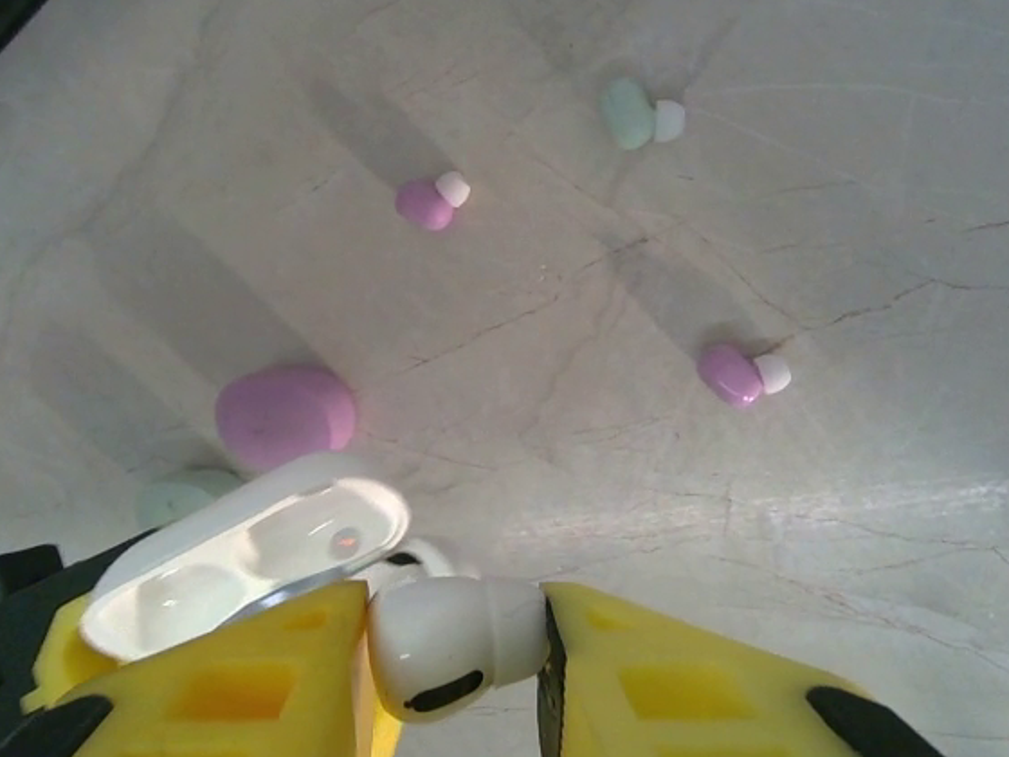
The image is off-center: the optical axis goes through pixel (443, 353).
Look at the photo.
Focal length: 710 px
Assuming the axes x right, y down, z forward, what is the location of the earbud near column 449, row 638 in centimeters relative to the camera?

(0.1, 3.2, 8.0)

